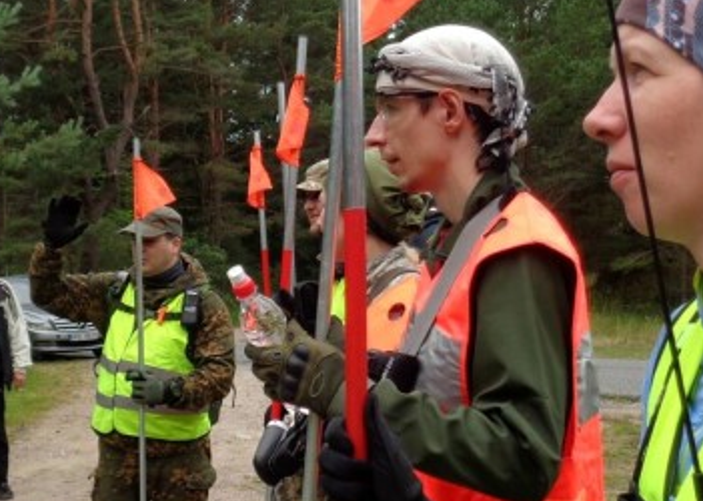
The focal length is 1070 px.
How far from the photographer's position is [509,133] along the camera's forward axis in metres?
2.32

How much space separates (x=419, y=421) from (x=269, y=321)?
179 cm

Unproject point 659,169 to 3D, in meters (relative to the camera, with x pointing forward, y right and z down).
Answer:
(1.21, 0.34, -0.09)

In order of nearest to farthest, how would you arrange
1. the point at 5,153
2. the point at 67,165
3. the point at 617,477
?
the point at 617,477 → the point at 5,153 → the point at 67,165

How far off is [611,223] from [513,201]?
27754 millimetres

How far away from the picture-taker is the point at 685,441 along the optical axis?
4.14 ft

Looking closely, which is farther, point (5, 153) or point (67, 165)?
point (67, 165)

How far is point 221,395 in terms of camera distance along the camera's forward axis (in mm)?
5022

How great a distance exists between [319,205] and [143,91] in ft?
98.2

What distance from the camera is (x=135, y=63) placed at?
31010 mm

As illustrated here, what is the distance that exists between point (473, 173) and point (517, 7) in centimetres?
2723

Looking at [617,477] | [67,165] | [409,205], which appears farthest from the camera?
[67,165]

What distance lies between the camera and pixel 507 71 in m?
2.32

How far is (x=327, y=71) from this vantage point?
3216cm

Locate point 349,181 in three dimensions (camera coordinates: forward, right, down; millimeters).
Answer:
(1724, -4, -110)

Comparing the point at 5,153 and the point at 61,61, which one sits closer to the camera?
the point at 5,153

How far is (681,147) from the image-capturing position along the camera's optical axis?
1.19 meters

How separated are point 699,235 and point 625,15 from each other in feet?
0.88

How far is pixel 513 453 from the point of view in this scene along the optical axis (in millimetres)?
1901

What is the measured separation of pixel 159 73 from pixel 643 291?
15056 mm

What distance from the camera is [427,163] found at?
2321 millimetres

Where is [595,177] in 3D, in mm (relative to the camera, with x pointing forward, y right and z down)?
(28214, 6342, -1890)
